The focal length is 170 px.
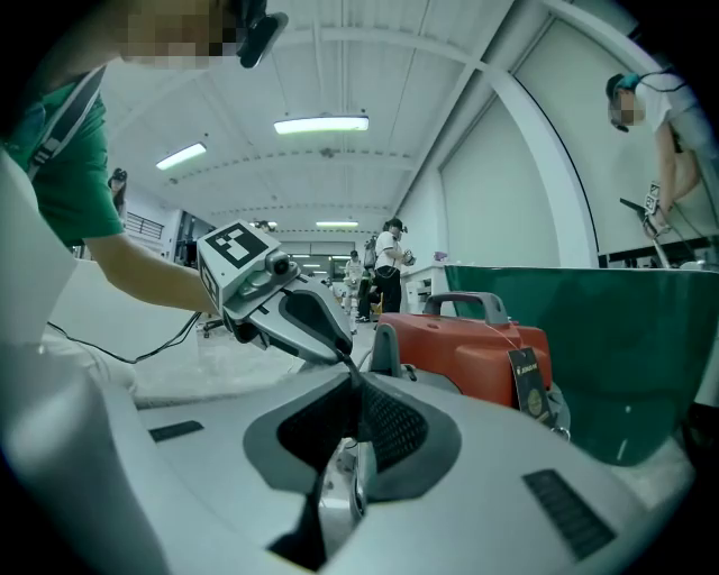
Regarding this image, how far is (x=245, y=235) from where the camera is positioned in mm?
171

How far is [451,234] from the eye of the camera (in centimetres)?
214.6

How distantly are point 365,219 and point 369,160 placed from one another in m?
2.12

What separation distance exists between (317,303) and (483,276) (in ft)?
2.12

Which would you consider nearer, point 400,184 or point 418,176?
point 418,176

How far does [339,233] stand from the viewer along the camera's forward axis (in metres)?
4.75

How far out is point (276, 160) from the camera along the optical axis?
241.5cm

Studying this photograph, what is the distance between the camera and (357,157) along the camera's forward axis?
2.45 meters

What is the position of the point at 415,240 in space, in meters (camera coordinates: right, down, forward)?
(1.075, -0.932, 3.038)

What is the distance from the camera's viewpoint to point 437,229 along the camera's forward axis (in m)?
2.22

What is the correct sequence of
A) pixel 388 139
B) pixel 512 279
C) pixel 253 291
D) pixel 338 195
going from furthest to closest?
1. pixel 338 195
2. pixel 388 139
3. pixel 512 279
4. pixel 253 291

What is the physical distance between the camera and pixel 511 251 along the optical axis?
1.17 meters

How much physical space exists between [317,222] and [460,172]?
12.141 feet

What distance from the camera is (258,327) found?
0.15 meters

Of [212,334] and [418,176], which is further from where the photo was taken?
[418,176]

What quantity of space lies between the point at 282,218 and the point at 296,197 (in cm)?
106.1

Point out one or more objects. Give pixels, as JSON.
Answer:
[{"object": "dark green panel", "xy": [629, 336]}, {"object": "red vacuum", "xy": [473, 348]}]

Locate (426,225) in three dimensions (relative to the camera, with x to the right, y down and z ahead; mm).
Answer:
(1115, -1065, 2564)
